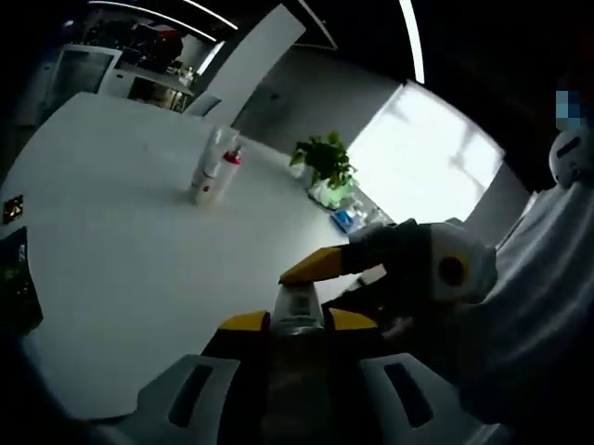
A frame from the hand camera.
more distant of the surface at <300, 196> / the surface at <460, 257> = the surface at <300, 196>
lens-to-surface at <419, 177> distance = 208.8 cm
the surface at <460, 257> / the surface at <236, 85> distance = 318.2 cm
the surface at <200, 191> depth value = 38.1 cm
the surface at <196, 340> to the surface at <300, 196> straight line = 81.7 cm
farther target (the surface at <434, 136>, the surface at <196, 340>) = the surface at <434, 136>
camera range to the surface at <236, 85> = 228.9 cm
